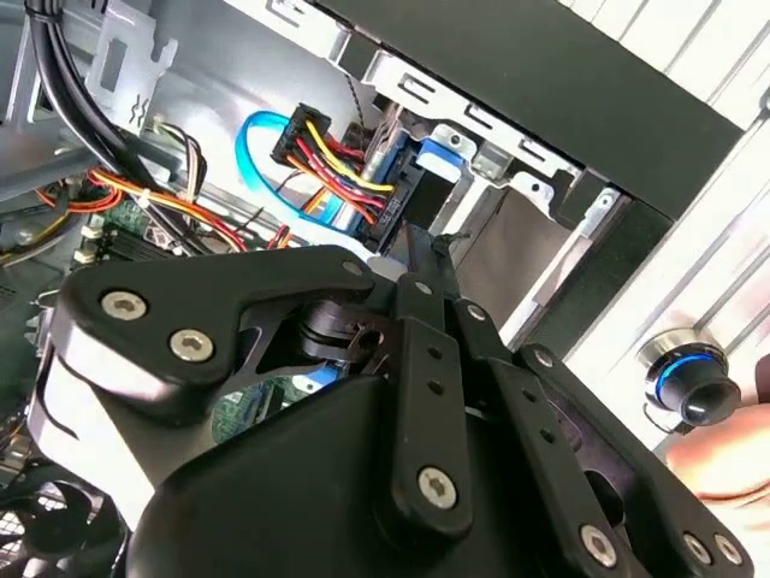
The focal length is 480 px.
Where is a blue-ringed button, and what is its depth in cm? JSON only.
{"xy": [686, 379], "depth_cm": 36.8}
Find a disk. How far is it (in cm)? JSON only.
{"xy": [430, 164], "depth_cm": 17.4}
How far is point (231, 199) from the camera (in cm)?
34.4
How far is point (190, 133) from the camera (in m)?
0.323
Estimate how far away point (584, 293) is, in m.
0.180
